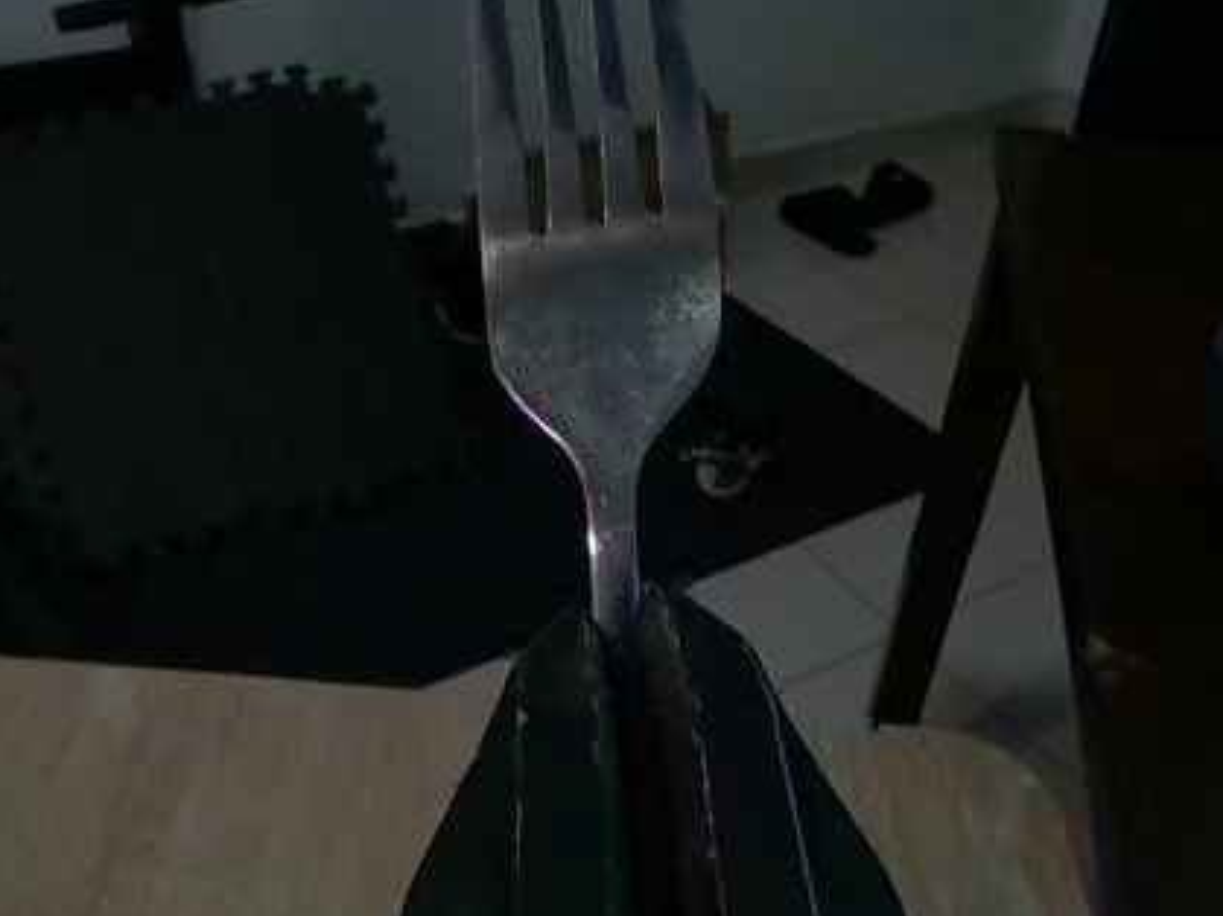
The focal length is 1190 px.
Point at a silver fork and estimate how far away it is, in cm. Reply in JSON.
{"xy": [599, 307], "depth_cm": 11.8}
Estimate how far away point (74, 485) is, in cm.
126.8
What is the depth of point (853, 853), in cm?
7.5
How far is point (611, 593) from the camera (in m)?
0.11
